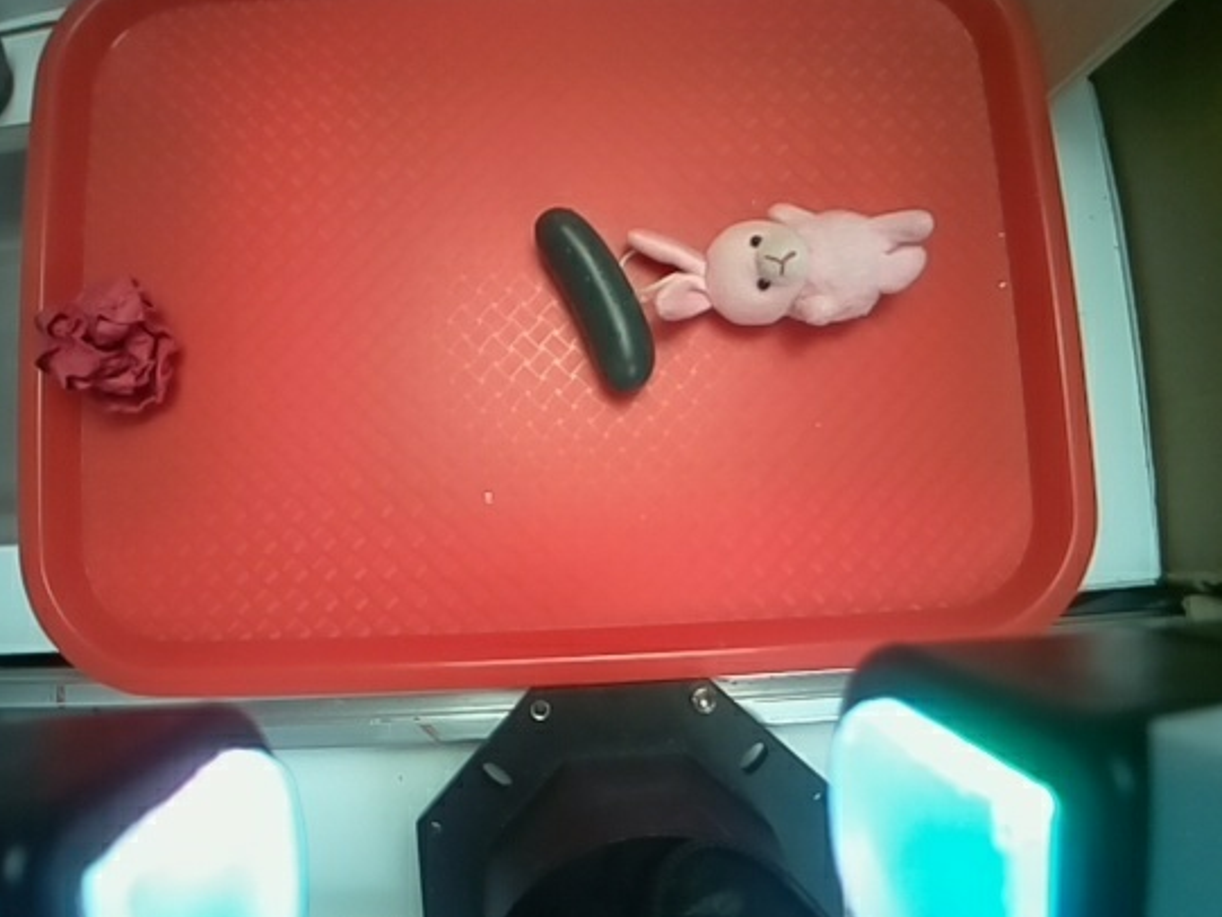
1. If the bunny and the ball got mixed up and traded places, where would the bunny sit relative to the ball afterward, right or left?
left
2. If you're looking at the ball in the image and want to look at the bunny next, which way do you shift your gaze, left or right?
right
